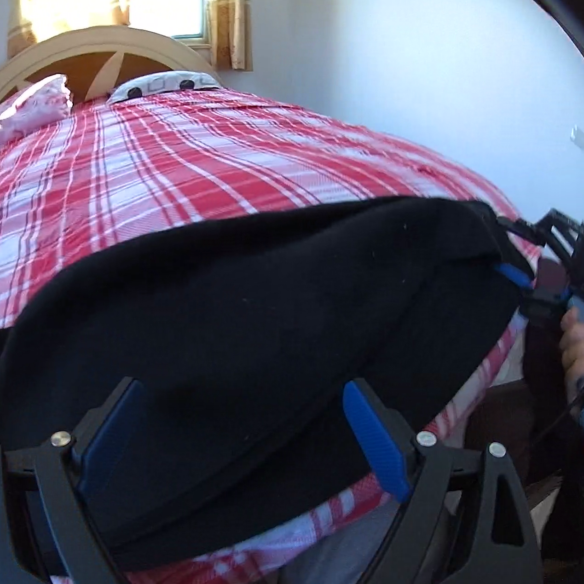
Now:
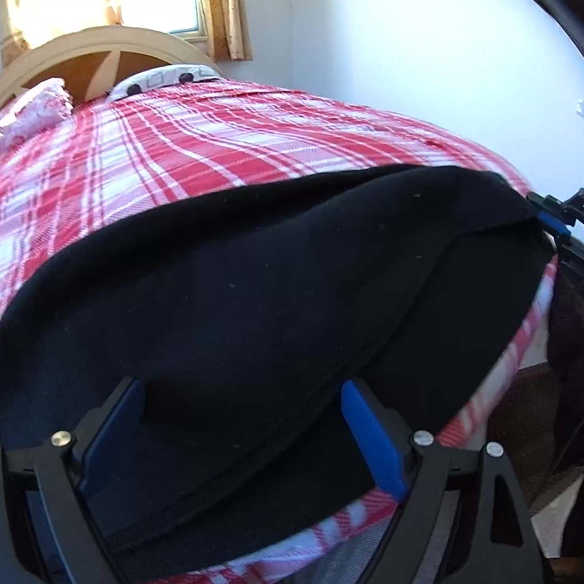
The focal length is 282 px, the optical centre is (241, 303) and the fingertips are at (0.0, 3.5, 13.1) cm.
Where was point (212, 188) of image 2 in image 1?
[221, 207]
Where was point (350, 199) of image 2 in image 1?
[347, 228]
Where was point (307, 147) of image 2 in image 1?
[307, 171]
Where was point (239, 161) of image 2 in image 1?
[245, 182]
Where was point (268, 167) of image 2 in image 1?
[272, 190]
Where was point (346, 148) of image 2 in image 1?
[343, 174]
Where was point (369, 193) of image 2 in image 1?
[365, 223]
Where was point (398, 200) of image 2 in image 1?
[391, 229]
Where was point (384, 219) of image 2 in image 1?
[377, 247]
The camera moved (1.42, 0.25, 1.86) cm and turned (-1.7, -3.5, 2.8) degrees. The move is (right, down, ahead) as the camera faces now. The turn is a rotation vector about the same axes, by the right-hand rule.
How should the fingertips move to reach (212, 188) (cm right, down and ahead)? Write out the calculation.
Same point in image 1: (221, 207)
Lens distortion: small
With the camera's turn undone = (221, 207) rotated by (1.7, 3.5, -2.8) degrees = (233, 199)
Shift in x = 233 - 212 = 21 px
Pixels from centre = 233 - 241 = -8 px
Depth = (focal length · move right - pixels from centre · move ahead) / shift = (282 · 1.42 - (-8) · 1.86) / 21 = (400.44 - (-14.88)) / 21 = 415.32 / 21 = 19.8 cm
Right of the camera ≈ -2.2 cm
Down from the camera ≈ -8.6 cm
From the fingertips = (right, down, depth) - fingertips = (-2.2, -8.6, 19.8) - (0.0, 3.5, 13.1) = (-2.2, -12.1, 6.7) cm
Would the fingertips close on that exact spot? no
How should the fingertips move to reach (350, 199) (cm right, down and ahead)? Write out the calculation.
Same point in image 1: (347, 228)
Lens distortion: too large to triangulate
Estimated depth ≈ 14.0 cm
Right of the camera ≈ 6.0 cm
Down from the camera ≈ -5.7 cm
From the fingertips = (right, down, depth) - fingertips = (6.0, -5.7, 14.0) - (0.0, 3.5, 13.1) = (6.0, -9.2, 0.9) cm
Would the fingertips close on that exact spot? no
